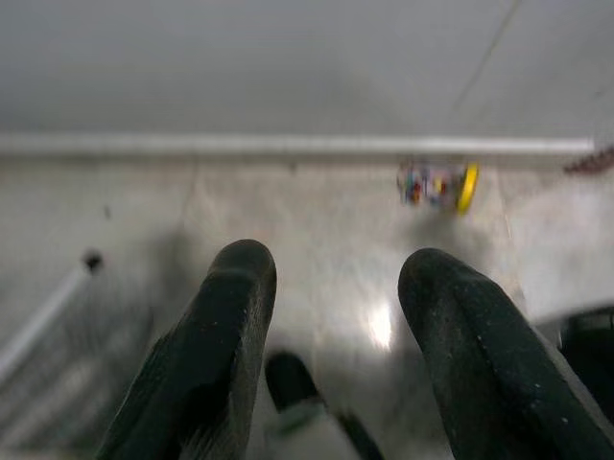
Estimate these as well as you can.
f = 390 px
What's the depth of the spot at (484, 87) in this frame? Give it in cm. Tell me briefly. 45.9 cm, roughly.
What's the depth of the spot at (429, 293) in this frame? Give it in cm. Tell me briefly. 8.6 cm, roughly.
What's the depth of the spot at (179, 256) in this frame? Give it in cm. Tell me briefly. 66.6 cm, roughly.
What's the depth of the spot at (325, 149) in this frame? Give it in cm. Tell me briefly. 62.1 cm, roughly.
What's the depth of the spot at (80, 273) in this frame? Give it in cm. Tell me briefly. 63.2 cm, roughly.
